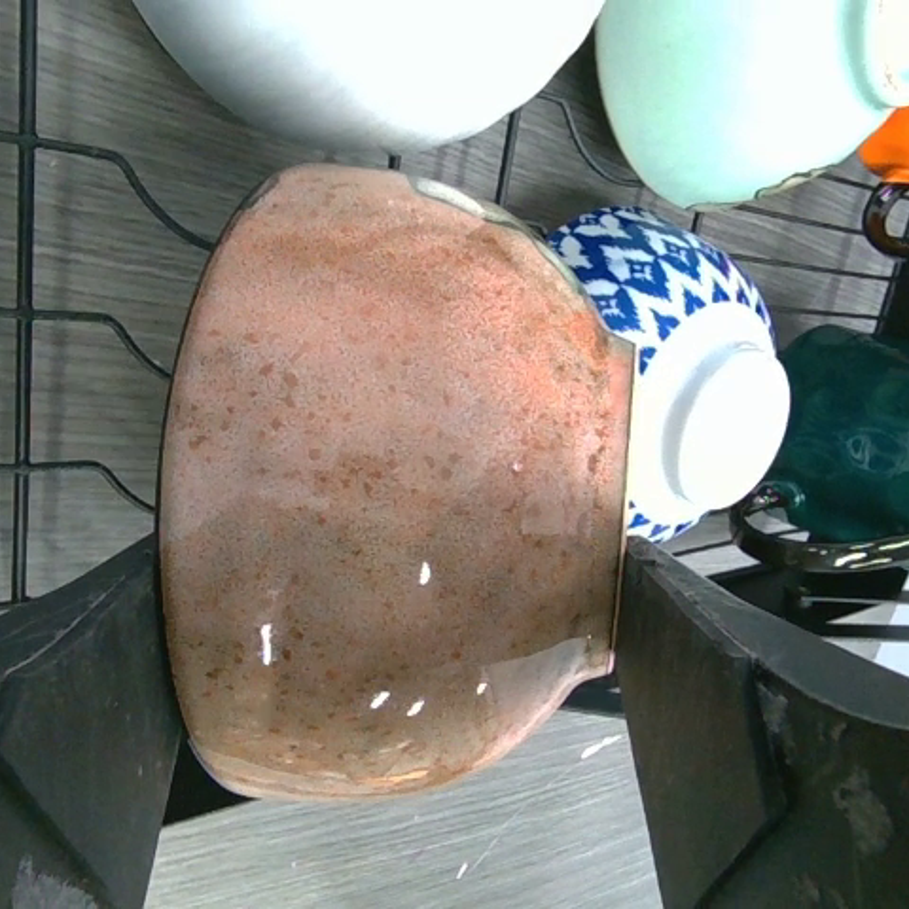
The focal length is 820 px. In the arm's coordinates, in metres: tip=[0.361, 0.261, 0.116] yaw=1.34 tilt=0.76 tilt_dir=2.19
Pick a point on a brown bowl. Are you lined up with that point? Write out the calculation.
Brown bowl: pixel (396, 411)
Going straight down, the gripper lands at: (404, 549)
Error right in the picture ≈ -0.013 m
Error up in the picture ≈ 0.033 m
Picture right, in the arm's axes = (cos(yaw), sin(yaw)) = (cos(1.34), sin(1.34)) = (0.229, 0.973)
Picture up, in the arm's axes = (-sin(yaw), cos(yaw)) = (-0.973, 0.229)
Move = error right × picture right + error up × picture up = -0.013 × (0.229, 0.973) + 0.033 × (-0.973, 0.229) = (-0.035, -0.005) m
New position = tip + move = (0.361, 0.261) + (-0.035, -0.005) = (0.326, 0.256) m
Distance to move = √((-0.035)² + (-0.005)²) = 0.035 m
Lined up (within 0.02 m)? 0.035 ≥ 0.02, so no
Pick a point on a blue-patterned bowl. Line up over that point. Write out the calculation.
Blue-patterned bowl: pixel (675, 298)
Going straight down, the gripper lands at: (404, 549)
Error right in the picture ≈ 0.114 m
Error up in the picture ≈ 0.031 m
Picture right, in the arm's axes = (cos(yaw), sin(yaw)) = (cos(1.34), sin(1.34)) = (0.229, 0.973)
Picture up, in the arm's axes = (-sin(yaw), cos(yaw)) = (-0.973, 0.229)
Move = error right × picture right + error up × picture up = 0.114 × (0.229, 0.973) + 0.031 × (-0.973, 0.229) = (-0.004, 0.118) m
New position = tip + move = (0.361, 0.261) + (-0.004, 0.118) = (0.357, 0.379) m
Distance to move = √((-0.004)² + 0.118²) = 0.118 m
Lined up already (within 0.02 m)? 0.118 ≥ 0.02, so no
